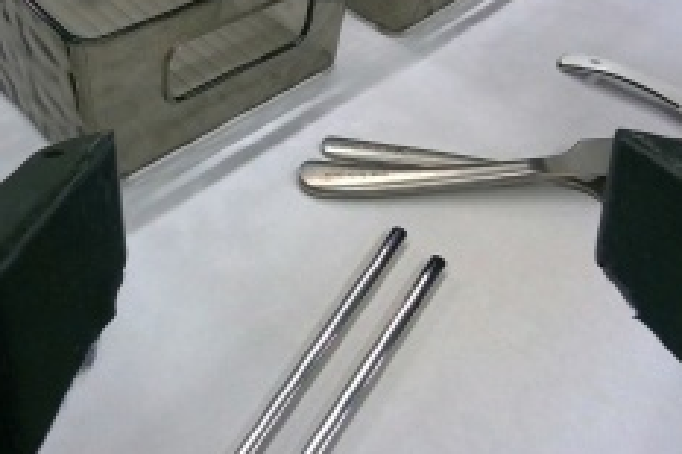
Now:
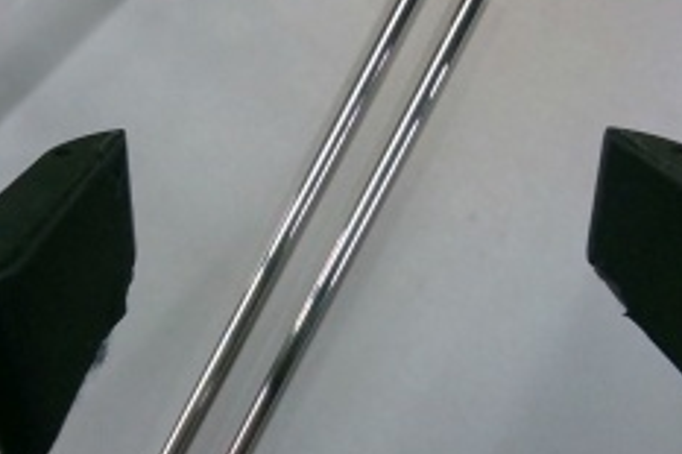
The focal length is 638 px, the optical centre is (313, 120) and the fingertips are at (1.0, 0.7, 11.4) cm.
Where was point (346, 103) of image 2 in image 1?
[315, 344]
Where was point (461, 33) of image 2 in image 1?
[420, 297]
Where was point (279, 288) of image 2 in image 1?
out of view
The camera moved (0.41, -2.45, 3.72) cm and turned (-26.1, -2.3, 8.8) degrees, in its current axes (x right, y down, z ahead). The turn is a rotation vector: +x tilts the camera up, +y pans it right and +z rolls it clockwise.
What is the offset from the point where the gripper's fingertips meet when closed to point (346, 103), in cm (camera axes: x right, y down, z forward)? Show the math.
Match in image 1: (315, 344)
Lens distortion: small
Corrected for the turn = (315, 344) rotated by (26.1, 2.3, -8.8) degrees = (351, 41)
Disparity in y = 41 - 103 = -62 px
Pixels from centre = 41 - 120 = -79 px
Depth = (focal length × move down - pixels from centre × move ahead) / disparity = (638 × (-2.45) - (-79) × 3.72) / (-62) = (-1563.1 - (-293.88)) / (-62) = -1269.22 / (-62) = 20.5 cm
Right of the camera = (x - centre x) × depth / focal length = (346 - 313) × 20.5 / 638 = 1.1 cm
Down from the camera = (y - centre y) × depth / focal length = (103 - 120) × 20.5 / 638 = -0.5 cm
Offset = (right, down, depth) - fingertips = (1.1, -0.5, 20.5) - (1.0, 0.7, 11.4) = (0.1, -1.2, 9.1) cm
Between the fingers? no
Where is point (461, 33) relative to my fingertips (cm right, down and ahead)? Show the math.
Match in image 1: (420, 297)
Lens distortion: small
Corrected for the turn = (420, 297) rotated by (26.1, 2.3, -8.8) degrees = (448, -18)
Disparity in y = -18 - 33 = -51 px
Pixels from centre = -18 - 120 = -138 px
Depth = (focal length × move down - pixels from centre × move ahead) / disparity = (638 × (-2.45) - (-138) × 3.72) / (-51) = (-1563.1 - (-513.36)) / (-51) = -1049.74 / (-51) = 20.6 cm
Right of the camera = (x - centre x) × depth / focal length = (461 - 313) × 20.6 / 638 = 4.8 cm
Down from the camera = (y - centre y) × depth / focal length = (33 - 120) × 20.6 / 638 = -2.8 cm
Offset = (right, down, depth) - fingertips = (4.8, -2.8, 20.6) - (1.0, 0.7, 11.4) = (3.8, -3.5, 9.2) cm
Between the fingers? no
